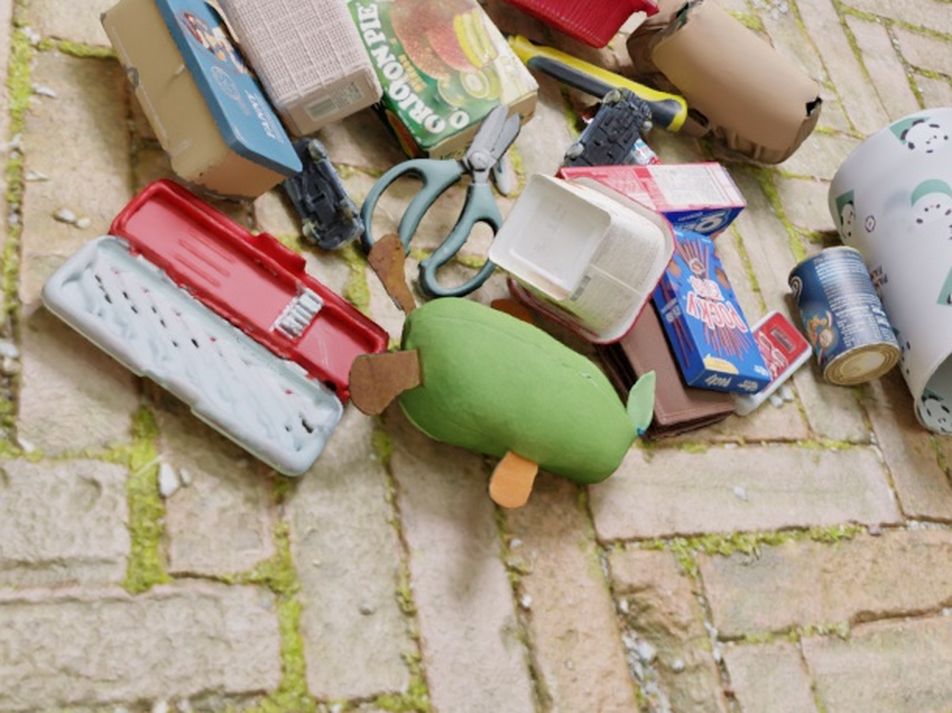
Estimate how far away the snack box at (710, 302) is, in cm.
121.8
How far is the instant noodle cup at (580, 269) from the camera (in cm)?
110.2
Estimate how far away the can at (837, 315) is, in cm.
133.0
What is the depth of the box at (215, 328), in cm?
95.1
